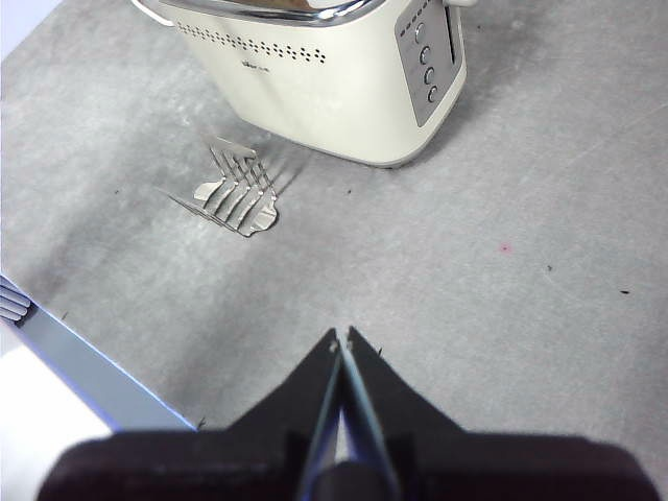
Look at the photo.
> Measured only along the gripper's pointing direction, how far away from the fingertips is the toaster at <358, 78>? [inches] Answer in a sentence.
The approach-axis offset between the TCP and the toaster at <358, 78> is 10.7 inches.
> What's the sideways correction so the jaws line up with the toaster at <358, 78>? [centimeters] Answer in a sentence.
In the left-right direction, the toaster at <358, 78> is displaced from the claw by 1.2 centimeters right.
